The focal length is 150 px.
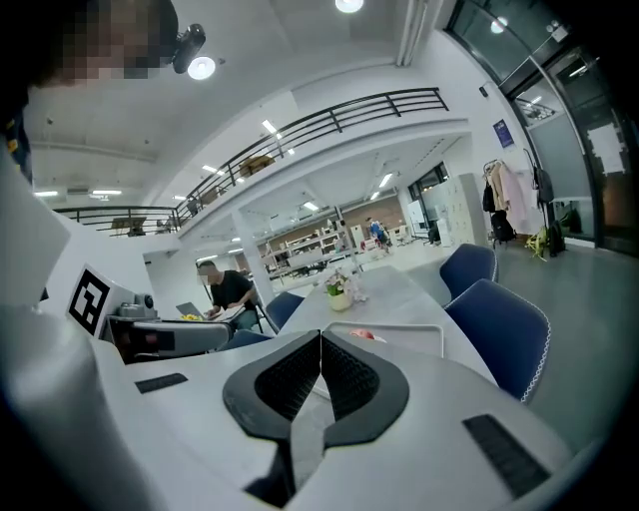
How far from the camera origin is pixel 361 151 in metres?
2.33

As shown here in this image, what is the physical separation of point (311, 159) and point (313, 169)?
0.20 m

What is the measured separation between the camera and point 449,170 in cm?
297.6

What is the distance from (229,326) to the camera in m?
0.14

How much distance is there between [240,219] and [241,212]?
18.3 cm

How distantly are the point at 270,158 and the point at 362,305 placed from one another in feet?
12.02

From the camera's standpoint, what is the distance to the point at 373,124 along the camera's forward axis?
212.2cm

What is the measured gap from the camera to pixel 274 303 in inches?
36.38

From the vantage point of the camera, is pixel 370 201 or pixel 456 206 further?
pixel 370 201

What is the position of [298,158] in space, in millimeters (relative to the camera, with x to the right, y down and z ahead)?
(-416, -1860, 2445)

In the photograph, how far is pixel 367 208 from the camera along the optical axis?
6.00m

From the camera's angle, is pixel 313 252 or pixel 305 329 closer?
pixel 305 329

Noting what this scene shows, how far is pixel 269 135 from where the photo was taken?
2623mm

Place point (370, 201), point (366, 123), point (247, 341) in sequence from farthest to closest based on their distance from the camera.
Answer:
point (370, 201) > point (366, 123) > point (247, 341)

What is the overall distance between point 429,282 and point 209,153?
7.12 metres

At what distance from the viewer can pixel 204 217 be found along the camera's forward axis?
3.10 meters

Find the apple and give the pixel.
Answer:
[361, 334]

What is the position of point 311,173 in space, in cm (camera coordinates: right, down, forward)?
(-18.5, -164.6, 263.4)
